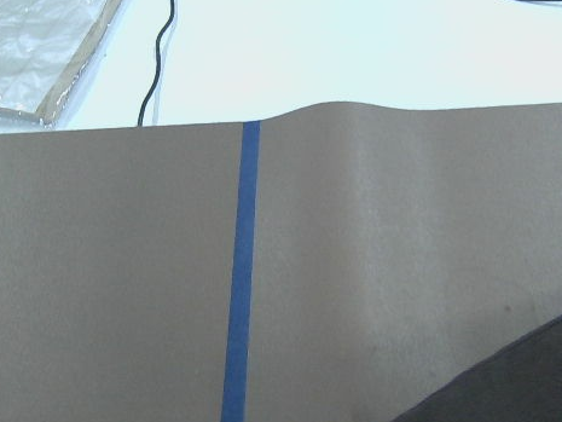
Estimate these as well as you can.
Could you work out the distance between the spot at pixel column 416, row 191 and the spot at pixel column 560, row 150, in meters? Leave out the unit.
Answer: 0.078
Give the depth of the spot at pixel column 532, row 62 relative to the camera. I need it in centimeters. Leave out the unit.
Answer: 46.4
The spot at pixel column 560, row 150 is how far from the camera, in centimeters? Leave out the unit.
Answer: 29.1
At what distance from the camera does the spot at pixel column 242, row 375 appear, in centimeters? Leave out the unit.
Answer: 24.9
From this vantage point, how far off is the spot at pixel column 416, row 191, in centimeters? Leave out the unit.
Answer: 28.9
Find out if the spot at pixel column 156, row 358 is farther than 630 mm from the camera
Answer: No
